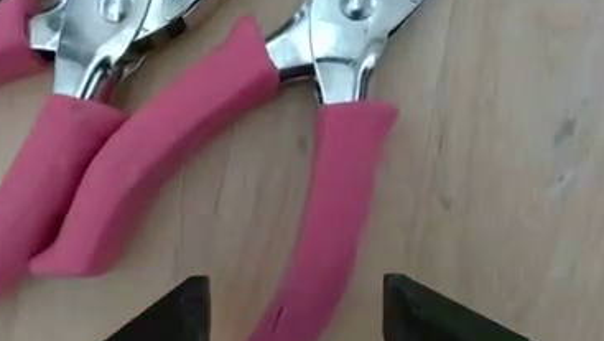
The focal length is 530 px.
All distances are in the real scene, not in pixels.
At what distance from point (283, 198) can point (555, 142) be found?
2.53 inches

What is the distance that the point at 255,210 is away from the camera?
12.3cm

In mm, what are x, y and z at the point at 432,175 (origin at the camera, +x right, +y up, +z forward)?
(30, -1, 128)

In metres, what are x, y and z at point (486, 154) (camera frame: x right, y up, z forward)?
(0.042, 0.004, 0.130)

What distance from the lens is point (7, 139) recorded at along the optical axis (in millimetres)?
120

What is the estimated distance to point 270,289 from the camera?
0.402ft

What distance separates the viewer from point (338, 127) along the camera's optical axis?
0.112m

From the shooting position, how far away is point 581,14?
5.27 inches

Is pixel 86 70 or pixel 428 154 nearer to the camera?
pixel 86 70

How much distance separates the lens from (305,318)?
10.9 cm

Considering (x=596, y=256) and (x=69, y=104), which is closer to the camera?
(x=69, y=104)

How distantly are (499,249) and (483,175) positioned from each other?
0.017 metres

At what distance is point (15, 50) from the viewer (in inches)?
4.23

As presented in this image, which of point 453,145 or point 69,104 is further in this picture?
point 453,145

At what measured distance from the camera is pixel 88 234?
0.105 metres

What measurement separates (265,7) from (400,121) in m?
0.041

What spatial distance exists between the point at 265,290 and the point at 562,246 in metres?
0.069
